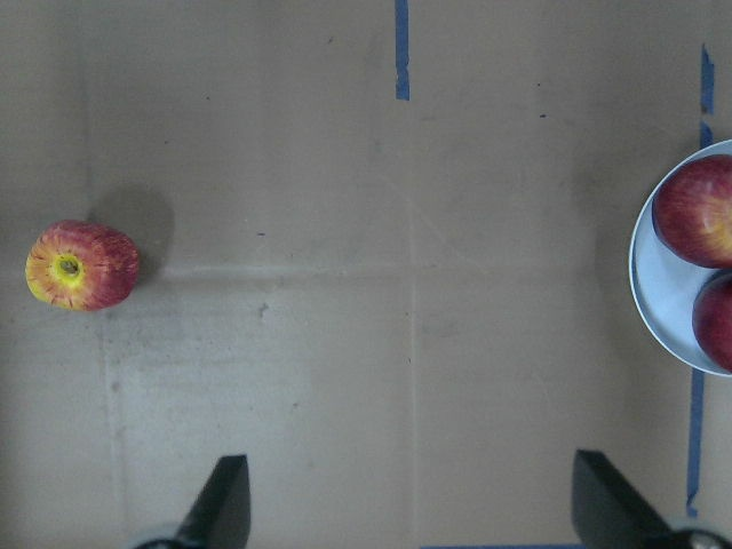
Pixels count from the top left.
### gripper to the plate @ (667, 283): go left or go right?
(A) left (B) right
(B) right

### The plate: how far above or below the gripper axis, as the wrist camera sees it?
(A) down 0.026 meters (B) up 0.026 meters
(B) up 0.026 meters

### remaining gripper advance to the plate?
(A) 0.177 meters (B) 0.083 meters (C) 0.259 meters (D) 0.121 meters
(C) 0.259 meters

